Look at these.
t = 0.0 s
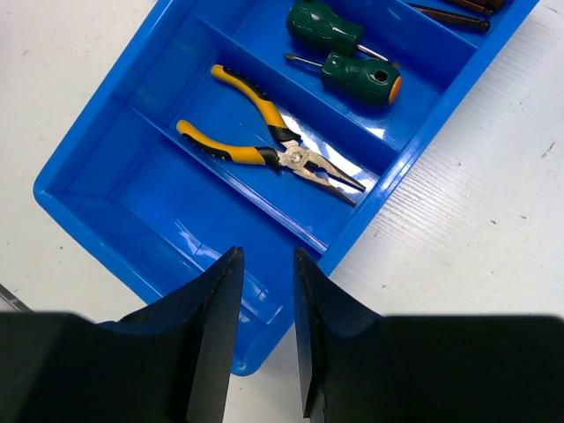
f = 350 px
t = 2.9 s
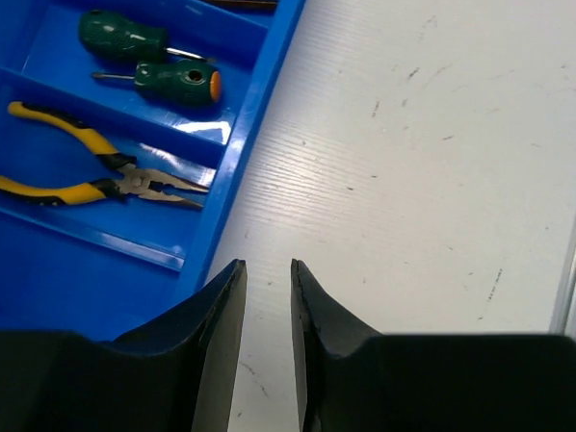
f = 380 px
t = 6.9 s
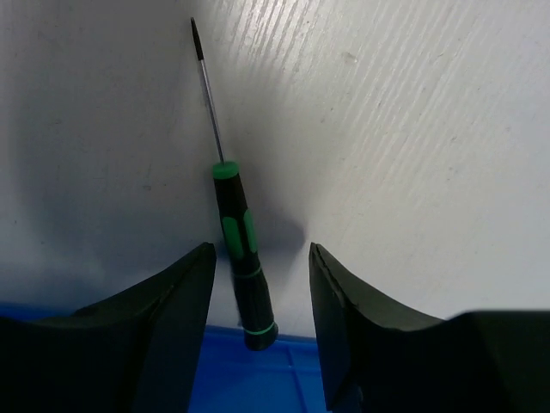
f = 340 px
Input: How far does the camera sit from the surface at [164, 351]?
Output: 8.3 centimetres
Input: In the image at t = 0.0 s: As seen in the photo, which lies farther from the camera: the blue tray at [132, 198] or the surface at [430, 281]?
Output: The blue tray at [132, 198]
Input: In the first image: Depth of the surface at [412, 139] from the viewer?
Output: 19.5 centimetres
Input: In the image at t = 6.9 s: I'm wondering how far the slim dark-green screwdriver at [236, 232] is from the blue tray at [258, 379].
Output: 8.3 centimetres
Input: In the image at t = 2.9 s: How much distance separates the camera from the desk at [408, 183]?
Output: 30.2 centimetres
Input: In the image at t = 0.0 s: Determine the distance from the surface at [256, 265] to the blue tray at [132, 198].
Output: 12.8 centimetres
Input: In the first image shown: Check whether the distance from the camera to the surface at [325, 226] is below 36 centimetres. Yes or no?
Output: Yes
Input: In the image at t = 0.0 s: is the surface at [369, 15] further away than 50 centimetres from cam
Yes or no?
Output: No
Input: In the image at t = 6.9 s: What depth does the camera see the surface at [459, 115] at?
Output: 14.0 centimetres
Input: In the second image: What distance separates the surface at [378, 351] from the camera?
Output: 3.5 centimetres
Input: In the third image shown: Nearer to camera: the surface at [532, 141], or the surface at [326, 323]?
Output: The surface at [326, 323]
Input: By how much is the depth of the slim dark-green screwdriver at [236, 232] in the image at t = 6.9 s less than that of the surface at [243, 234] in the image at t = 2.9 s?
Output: 15.3 centimetres
